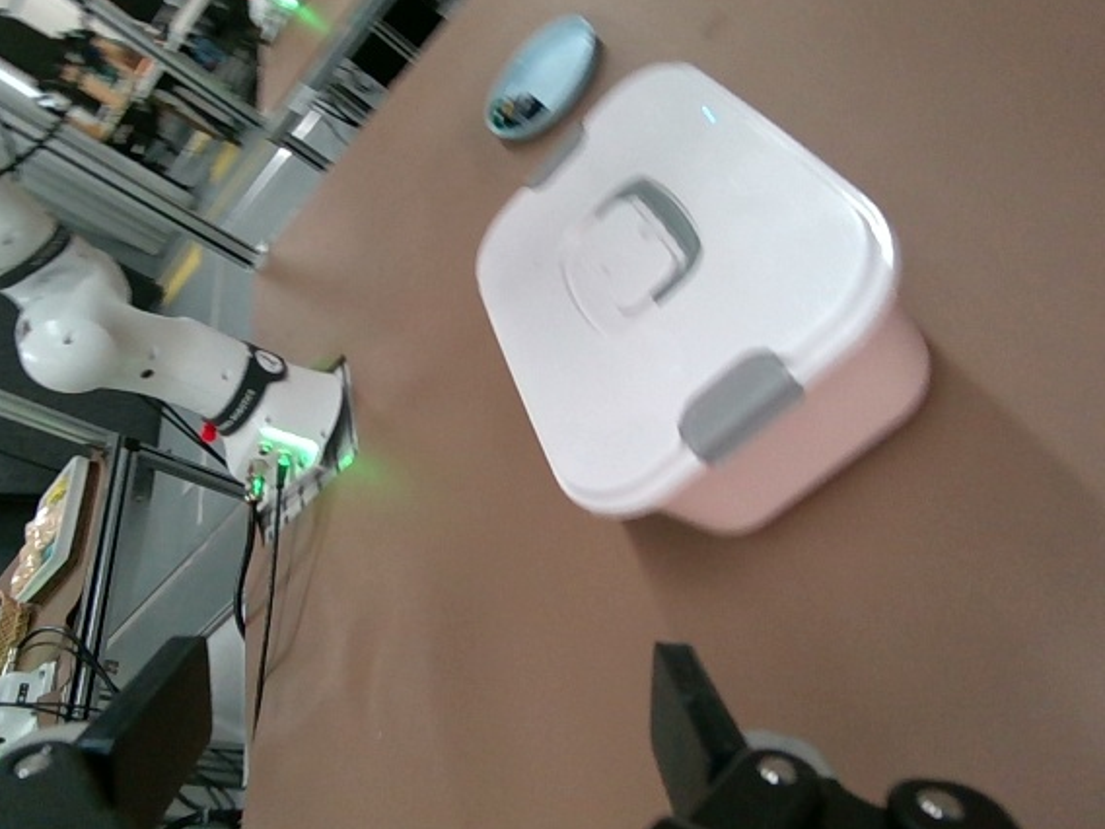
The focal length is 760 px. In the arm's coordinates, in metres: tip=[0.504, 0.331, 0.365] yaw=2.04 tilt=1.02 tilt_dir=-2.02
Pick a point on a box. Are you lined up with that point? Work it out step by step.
Box: at (695, 283)
Where the gripper would land, going straight down: (985, 798)
Error right in the picture ≈ -0.020 m
Error up in the picture ≈ 0.273 m
Picture right, in the arm's axes = (cos(yaw), sin(yaw)) = (cos(2.04), sin(2.04)) = (-0.452, 0.892)
Picture up, in the arm's axes = (-sin(yaw), cos(yaw)) = (-0.892, -0.452)
Move = error right × picture right + error up × picture up = -0.020 × (-0.452, 0.892) + 0.273 × (-0.892, -0.452) = (-0.234, -0.141) m
New position = tip + move = (0.504, 0.331) + (-0.234, -0.141) = (0.270, 0.190) m
Distance to move = √((-0.234)² + (-0.141)²) = 0.273 m
Lined up (within 0.02 m)? 0.273 ≥ 0.02, so no
